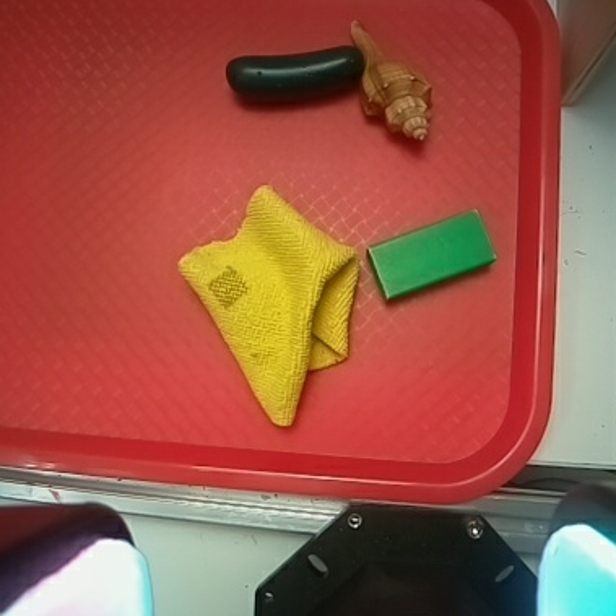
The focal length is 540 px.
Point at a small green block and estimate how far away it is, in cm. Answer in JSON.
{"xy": [433, 252], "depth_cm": 28.1}
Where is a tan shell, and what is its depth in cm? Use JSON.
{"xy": [394, 95], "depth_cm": 28.0}
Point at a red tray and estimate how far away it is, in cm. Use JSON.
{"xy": [26, 190], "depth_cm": 30.1}
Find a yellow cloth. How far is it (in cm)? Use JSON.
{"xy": [272, 291], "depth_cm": 27.1}
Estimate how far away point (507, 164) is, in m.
0.299
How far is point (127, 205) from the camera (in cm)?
29.9
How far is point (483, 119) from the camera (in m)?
0.302
